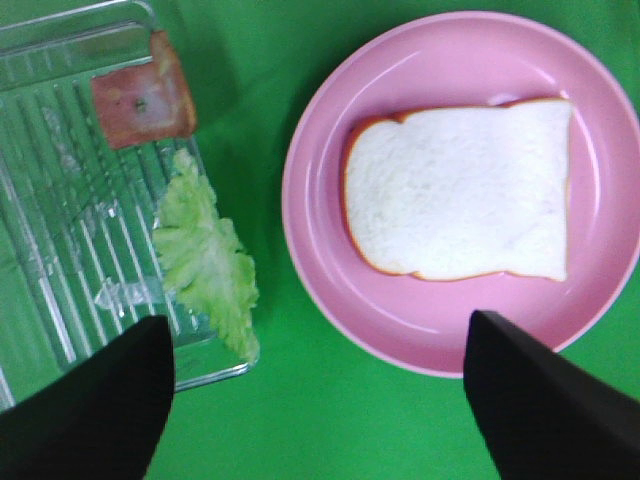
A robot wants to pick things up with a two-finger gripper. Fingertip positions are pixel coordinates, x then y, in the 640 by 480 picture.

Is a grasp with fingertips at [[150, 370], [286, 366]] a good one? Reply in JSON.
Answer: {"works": false, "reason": "off_balance"}

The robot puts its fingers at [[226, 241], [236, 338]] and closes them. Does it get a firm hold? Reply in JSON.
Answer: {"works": false, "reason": "too_narrow"}

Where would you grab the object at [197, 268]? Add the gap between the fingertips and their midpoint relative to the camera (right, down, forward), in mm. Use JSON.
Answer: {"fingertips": [[128, 265], [271, 247]], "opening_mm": 72, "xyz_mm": [-59, 19, 250]}

